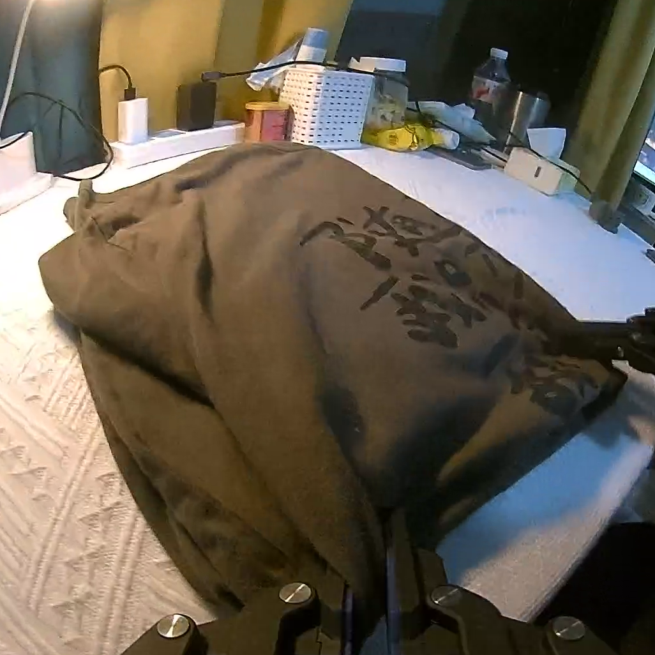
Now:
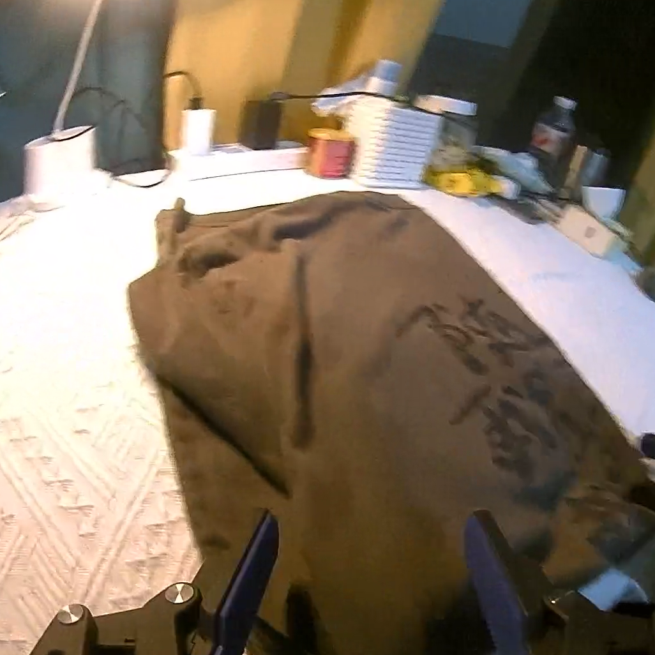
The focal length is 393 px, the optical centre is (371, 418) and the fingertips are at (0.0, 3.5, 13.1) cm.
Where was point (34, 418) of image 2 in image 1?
out of view
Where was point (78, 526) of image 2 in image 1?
[31, 490]
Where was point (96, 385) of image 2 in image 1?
[44, 353]
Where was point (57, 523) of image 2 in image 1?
[10, 492]
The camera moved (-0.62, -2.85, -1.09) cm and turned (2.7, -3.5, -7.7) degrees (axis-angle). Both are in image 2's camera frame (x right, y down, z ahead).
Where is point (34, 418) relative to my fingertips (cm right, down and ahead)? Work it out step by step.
Same point in image 1: out of view, so can't triangulate
Depth ≈ 14.1 cm
Right of the camera ≈ -16.7 cm
Down from the camera ≈ 0.0 cm
From the fingertips = (right, down, depth) − fingertips = (-16.7, 0.0, 14.1) − (0.0, 3.5, 13.1) = (-16.7, -3.5, 1.0) cm
Is that point where the fingertips would close? no
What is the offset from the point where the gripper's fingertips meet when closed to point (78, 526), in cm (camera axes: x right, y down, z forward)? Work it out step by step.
Same point in image 1: (31, 490)
Lens distortion: too large to triangulate
Depth ≈ 12.2 cm
Right of the camera ≈ -11.9 cm
Down from the camera ≈ 4.4 cm
From the fingertips = (right, down, depth) − fingertips = (-11.9, 4.4, 12.2) − (0.0, 3.5, 13.1) = (-11.9, 0.9, -0.9) cm
Is that point where the fingertips would close? no
